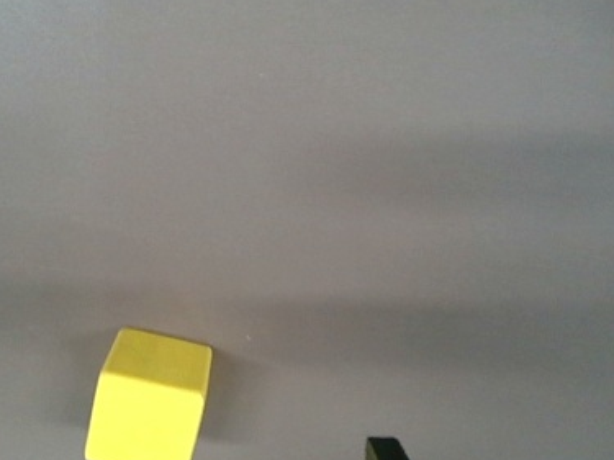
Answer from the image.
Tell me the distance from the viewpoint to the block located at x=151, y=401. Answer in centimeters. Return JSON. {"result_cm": 28.4}
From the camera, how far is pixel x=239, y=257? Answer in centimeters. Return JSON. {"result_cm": 31.7}
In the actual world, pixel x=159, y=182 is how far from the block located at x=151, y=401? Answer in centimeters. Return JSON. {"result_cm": 10.4}
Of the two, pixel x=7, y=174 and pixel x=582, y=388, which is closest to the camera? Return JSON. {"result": "pixel x=7, y=174"}
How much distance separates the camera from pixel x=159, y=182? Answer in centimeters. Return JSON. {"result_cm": 30.3}
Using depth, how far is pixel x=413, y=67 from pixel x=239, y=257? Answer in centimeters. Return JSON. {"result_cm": 12.2}
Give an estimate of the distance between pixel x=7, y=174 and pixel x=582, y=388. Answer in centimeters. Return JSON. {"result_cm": 31.3}
